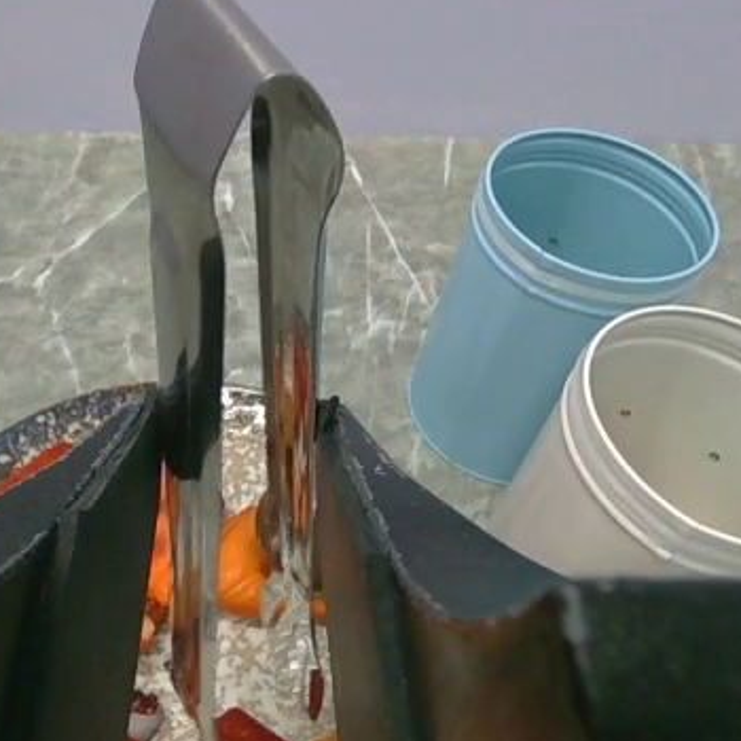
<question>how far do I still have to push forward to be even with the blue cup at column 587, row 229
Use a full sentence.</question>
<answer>In the gripper's forward direction, the gap from the tips to the blue cup at column 587, row 229 measures 0.230 meters.</answer>
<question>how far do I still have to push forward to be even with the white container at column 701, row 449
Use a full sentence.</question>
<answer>In the gripper's forward direction, the gap from the tips to the white container at column 701, row 449 measures 0.110 meters.</answer>
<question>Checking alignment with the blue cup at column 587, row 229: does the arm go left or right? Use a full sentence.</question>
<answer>The blue cup at column 587, row 229 is positioned to the gripper's right.</answer>
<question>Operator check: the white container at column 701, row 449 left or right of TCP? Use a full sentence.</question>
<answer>The lateral correction needed for the white container at column 701, row 449 is to the right.</answer>
